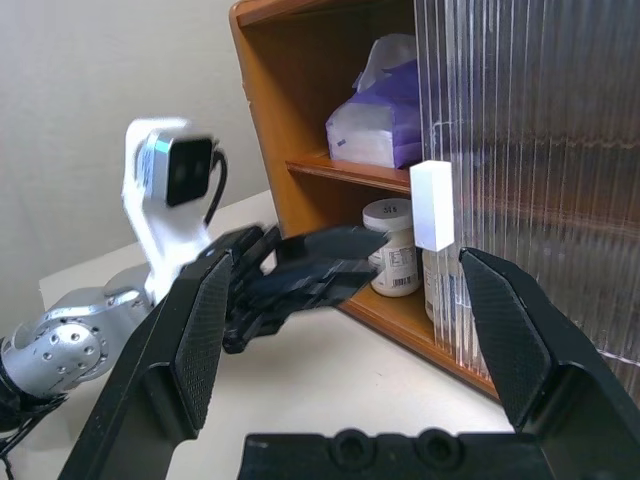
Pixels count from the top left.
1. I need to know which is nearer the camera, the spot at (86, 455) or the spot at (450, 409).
The spot at (86, 455), I think.
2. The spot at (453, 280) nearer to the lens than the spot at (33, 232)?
yes
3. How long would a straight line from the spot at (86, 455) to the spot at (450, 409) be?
The distance is about 289 mm.
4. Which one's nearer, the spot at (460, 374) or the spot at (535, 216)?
The spot at (535, 216), by the look of it.
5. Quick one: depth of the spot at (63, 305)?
That's 256 mm.
